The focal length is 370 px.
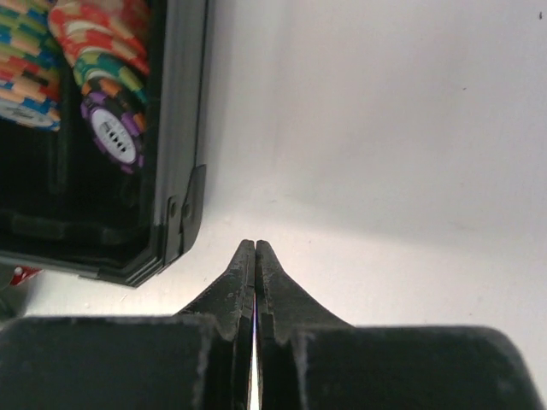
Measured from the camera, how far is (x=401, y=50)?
0.16m

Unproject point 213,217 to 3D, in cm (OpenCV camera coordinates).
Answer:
(-3.0, 0.6, 18.4)

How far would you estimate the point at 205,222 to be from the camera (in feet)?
0.61

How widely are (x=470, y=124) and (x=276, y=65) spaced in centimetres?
9.0

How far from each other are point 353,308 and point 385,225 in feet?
0.14

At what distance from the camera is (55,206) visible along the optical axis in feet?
0.56

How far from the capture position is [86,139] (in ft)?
0.56

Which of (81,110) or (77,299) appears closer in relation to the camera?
(81,110)

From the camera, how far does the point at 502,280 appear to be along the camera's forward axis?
0.17 m

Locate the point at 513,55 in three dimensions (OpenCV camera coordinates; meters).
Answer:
(0.100, -0.062, 0.157)

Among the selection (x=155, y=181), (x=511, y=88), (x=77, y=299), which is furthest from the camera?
(x=77, y=299)

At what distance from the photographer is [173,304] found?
0.640 feet

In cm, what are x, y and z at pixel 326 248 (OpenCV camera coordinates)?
(2.6, 2.1, 17.9)

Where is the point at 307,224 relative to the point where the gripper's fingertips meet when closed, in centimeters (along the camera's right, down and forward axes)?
(2.3, -0.8, 2.9)

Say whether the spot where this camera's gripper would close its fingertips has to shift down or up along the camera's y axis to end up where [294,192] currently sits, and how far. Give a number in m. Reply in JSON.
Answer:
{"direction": "up", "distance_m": 0.023}

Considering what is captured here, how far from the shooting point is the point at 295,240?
0.592ft

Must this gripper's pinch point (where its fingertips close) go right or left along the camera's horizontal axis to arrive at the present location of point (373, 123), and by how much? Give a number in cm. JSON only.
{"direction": "right", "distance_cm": 5.2}

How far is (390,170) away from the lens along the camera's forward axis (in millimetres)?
170

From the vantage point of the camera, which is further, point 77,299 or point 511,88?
point 77,299

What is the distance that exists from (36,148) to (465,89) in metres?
0.21

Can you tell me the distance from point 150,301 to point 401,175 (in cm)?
14.3

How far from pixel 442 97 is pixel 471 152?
1.07 inches

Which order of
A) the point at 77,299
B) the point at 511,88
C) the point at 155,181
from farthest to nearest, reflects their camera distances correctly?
the point at 77,299, the point at 511,88, the point at 155,181

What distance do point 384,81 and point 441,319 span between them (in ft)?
0.38

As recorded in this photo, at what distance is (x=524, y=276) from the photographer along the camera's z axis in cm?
16.9

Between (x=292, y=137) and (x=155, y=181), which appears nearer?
(x=155, y=181)

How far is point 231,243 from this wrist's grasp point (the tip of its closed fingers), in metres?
0.04
